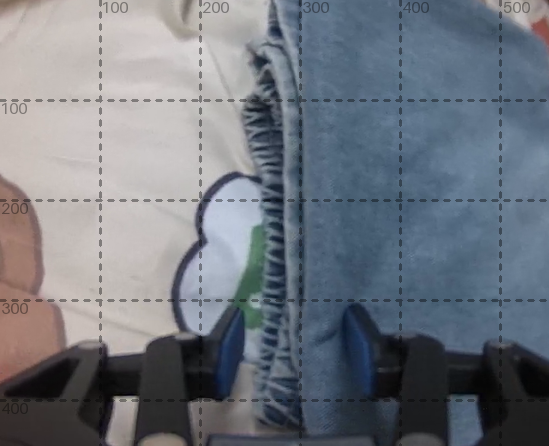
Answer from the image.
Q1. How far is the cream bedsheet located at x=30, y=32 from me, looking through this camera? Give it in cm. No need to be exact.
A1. Approximately 17 centimeters.

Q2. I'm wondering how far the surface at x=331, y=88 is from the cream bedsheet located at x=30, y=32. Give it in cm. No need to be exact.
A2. Approximately 15 centimeters.

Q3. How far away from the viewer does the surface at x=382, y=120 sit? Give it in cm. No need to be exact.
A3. Approximately 18 centimeters.

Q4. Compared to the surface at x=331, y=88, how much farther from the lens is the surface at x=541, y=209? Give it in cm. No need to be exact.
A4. Approximately 7 centimeters.

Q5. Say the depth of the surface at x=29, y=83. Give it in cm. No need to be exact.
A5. Approximately 17 centimeters.

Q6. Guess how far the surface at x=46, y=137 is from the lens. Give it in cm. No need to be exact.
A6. Approximately 17 centimeters.

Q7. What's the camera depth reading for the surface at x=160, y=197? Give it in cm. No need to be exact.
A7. Approximately 19 centimeters.

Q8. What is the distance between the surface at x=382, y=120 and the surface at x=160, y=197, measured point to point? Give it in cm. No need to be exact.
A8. Approximately 10 centimeters.

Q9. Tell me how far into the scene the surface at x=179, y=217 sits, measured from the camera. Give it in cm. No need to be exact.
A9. Approximately 19 centimeters.

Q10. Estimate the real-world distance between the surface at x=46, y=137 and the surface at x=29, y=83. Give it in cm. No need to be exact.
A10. Approximately 3 centimeters.

